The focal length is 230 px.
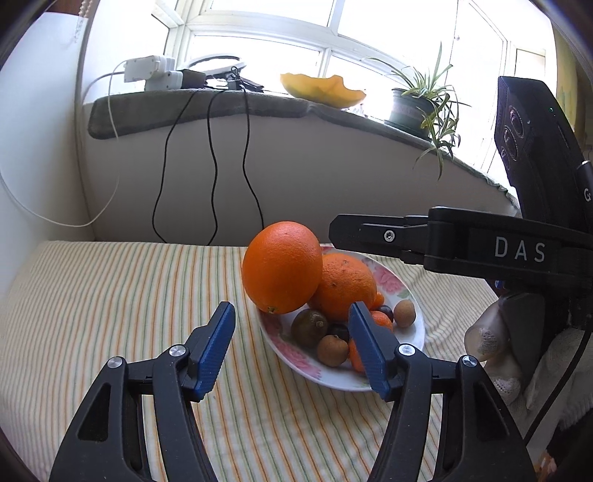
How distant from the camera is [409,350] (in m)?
0.07

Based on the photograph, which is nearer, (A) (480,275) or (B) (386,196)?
(A) (480,275)

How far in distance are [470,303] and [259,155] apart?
1.469 feet

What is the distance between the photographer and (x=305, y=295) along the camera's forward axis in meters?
0.17

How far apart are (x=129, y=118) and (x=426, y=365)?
470 mm

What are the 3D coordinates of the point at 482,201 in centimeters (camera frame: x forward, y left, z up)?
(59.3, -68.0, 16.1)

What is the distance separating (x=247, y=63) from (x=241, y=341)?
0.78 meters

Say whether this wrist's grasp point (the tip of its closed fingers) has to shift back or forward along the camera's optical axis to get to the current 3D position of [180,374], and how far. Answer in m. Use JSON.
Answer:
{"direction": "back", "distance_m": 0.068}

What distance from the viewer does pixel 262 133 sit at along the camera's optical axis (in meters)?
0.35

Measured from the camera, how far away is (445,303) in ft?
0.92

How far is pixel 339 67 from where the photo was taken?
89.2cm

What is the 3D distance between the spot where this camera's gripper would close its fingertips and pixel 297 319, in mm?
61

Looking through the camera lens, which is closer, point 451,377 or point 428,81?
point 451,377

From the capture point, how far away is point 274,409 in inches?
5.72

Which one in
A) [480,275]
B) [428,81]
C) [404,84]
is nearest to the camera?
[480,275]

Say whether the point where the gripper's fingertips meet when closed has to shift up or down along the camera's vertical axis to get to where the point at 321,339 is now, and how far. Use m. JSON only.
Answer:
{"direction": "down", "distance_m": 0.042}

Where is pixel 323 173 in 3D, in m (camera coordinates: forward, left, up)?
(0.433, -0.062, 0.145)

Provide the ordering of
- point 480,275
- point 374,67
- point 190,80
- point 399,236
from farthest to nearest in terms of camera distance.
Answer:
point 374,67 > point 190,80 > point 399,236 > point 480,275

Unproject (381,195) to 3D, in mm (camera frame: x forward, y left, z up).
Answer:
(497, -209, 119)

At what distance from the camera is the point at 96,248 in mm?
223

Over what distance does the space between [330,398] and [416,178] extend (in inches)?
20.50

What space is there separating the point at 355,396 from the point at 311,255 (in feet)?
0.43

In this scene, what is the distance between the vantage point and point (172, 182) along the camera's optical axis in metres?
0.35

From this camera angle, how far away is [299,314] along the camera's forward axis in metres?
0.19

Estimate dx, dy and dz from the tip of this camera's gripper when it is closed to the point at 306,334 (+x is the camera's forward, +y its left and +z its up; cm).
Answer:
(4.5, -1.2, -3.6)

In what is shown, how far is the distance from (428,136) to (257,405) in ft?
2.11

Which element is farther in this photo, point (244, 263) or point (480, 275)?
point (244, 263)
